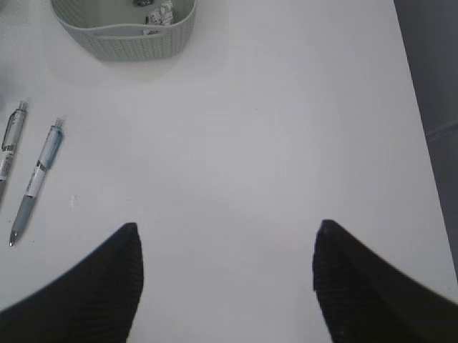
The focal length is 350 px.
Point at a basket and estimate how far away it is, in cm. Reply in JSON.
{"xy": [105, 26], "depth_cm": 35.0}
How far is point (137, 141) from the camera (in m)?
0.430
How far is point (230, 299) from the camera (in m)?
0.404
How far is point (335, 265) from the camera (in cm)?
10.0
